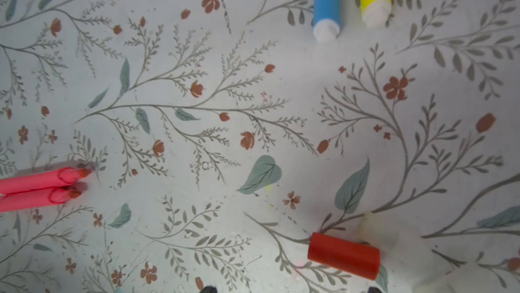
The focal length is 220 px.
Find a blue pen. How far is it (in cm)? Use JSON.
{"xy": [326, 7], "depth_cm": 12.2}
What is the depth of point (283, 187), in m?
0.143
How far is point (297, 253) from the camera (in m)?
0.140
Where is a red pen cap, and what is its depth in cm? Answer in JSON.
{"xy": [352, 257], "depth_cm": 11.7}
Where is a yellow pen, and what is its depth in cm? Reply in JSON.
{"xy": [376, 7], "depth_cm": 11.6}
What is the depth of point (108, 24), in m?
0.186
